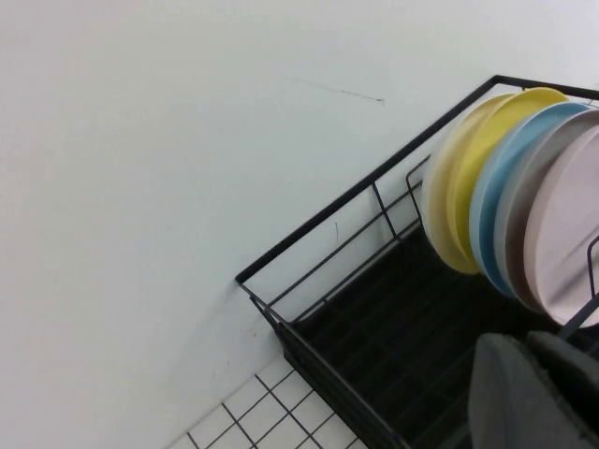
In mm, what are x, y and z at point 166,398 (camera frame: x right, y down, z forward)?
(-149, 185, 631)

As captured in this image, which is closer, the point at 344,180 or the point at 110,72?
the point at 110,72

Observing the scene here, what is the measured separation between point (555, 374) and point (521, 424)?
2.2 centimetres

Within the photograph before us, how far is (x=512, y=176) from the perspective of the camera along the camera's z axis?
473mm

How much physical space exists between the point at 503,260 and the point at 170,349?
1.143ft

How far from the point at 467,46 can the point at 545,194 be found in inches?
11.76

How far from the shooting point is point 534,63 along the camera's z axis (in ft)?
2.518

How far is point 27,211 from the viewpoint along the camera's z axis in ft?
1.542

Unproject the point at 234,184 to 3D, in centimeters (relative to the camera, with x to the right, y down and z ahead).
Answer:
(-6.8, -4.6, 57.2)

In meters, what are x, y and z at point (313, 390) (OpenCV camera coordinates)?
(0.013, 0.181, 0.644)

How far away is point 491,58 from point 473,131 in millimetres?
242

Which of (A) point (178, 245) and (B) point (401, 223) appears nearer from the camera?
(A) point (178, 245)

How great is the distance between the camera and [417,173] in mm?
722

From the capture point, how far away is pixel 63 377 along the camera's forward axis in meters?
0.549

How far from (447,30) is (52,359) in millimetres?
543

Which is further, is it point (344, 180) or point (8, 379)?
point (344, 180)

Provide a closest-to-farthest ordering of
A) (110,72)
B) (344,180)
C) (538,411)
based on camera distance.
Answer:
(538,411) → (110,72) → (344,180)

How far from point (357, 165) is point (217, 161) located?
181 mm

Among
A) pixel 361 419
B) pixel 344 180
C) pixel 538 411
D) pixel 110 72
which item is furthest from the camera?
pixel 344 180

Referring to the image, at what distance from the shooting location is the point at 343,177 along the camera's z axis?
0.654m

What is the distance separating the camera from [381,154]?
67.3 cm

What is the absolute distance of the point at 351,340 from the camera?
662mm

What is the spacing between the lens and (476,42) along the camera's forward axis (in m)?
0.690
